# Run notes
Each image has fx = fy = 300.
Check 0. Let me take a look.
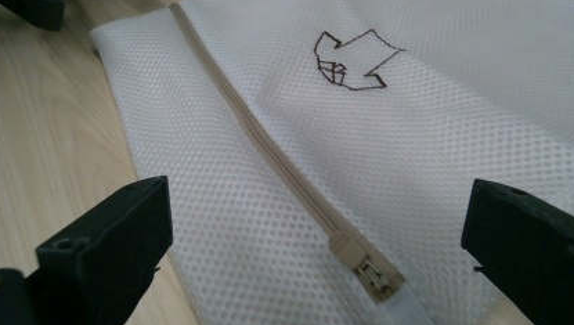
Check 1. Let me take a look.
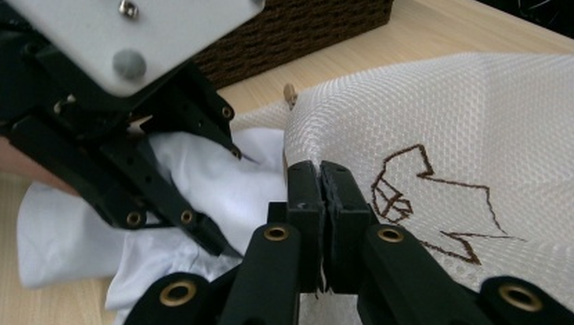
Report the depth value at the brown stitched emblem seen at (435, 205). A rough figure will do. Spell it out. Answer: Twenty centimetres.
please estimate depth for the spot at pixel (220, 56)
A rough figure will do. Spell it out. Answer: Thirty centimetres.
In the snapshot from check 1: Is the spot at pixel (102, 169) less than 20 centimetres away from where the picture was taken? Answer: Yep.
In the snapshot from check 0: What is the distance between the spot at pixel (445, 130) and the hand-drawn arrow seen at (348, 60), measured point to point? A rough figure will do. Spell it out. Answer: Eight centimetres.
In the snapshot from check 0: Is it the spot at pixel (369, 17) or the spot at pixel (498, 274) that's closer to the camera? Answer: The spot at pixel (498, 274).
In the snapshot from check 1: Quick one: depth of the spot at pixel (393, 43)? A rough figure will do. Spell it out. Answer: Thirty-five centimetres.
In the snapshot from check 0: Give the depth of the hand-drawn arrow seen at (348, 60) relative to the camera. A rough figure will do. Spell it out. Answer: Twenty-one centimetres.
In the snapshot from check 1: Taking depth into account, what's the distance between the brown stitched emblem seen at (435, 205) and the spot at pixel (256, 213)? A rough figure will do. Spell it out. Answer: Thirteen centimetres.
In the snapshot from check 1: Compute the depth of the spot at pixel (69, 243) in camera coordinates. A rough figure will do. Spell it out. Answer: Sixteen centimetres.
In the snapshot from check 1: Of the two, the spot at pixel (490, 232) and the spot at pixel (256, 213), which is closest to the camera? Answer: The spot at pixel (256, 213).
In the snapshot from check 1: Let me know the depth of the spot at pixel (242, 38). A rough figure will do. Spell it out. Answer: Twenty-nine centimetres.
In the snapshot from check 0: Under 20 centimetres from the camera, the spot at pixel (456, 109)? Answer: Yep.
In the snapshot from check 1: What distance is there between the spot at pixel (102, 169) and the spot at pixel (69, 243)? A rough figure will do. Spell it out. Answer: Eight centimetres.
